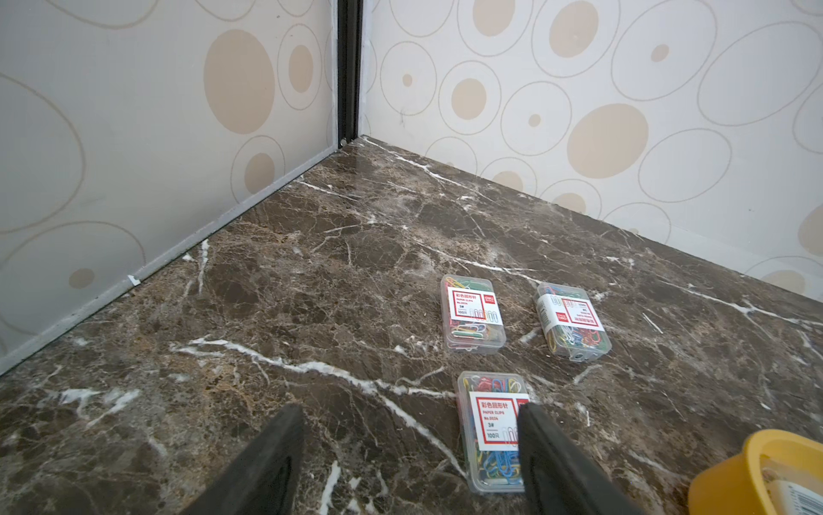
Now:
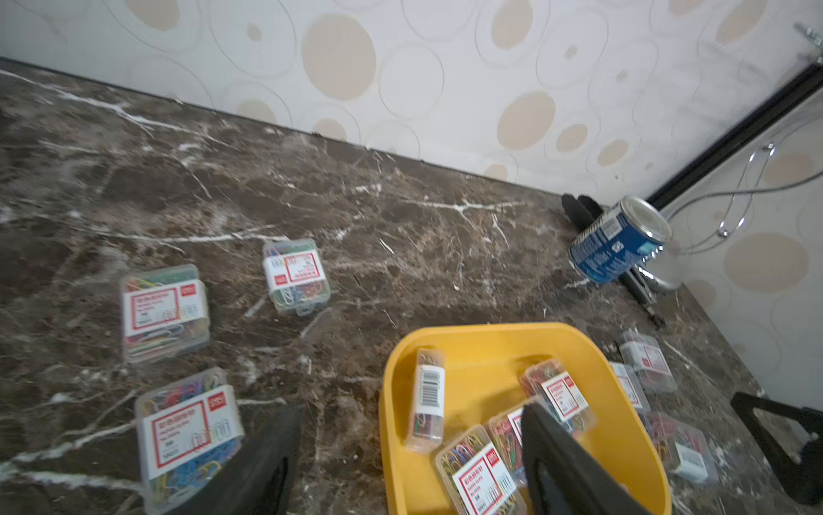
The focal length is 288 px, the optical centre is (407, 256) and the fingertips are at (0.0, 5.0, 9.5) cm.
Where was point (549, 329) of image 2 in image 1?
out of view
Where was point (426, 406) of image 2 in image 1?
out of view
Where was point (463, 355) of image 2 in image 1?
out of view
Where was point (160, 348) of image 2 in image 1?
[472, 338]
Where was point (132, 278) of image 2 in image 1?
[449, 277]
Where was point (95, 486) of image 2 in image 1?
[421, 433]
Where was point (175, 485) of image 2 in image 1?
[488, 470]
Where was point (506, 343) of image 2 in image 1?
out of view
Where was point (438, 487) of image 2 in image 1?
out of view
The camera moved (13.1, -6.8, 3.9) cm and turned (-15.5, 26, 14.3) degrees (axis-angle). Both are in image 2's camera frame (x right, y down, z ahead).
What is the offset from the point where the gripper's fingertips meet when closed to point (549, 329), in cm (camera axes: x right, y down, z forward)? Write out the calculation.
Match in image 1: out of view, so can't triangulate
Depth by eye ≈ 30.1 cm
Right of the camera ≈ 14.8 cm
Down from the camera ≈ 7.1 cm
From the fingertips = (right, down, depth) - fingertips = (14.8, 7.1, 30.1) - (0.0, 5.0, 9.5) = (14.8, 2.1, 20.6) cm
Would the fingertips close on that exact spot? no
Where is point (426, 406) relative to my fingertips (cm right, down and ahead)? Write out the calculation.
Match in image 1: out of view, so can't triangulate
Depth by eye ≈ 22.0 cm
Right of the camera ≈ 1.4 cm
Down from the camera ≈ 10.7 cm
From the fingertips = (right, down, depth) - fingertips = (1.4, 10.7, 22.0) - (0.0, 5.0, 9.5) = (1.4, 5.7, 12.5) cm
Would the fingertips close on that exact spot? no
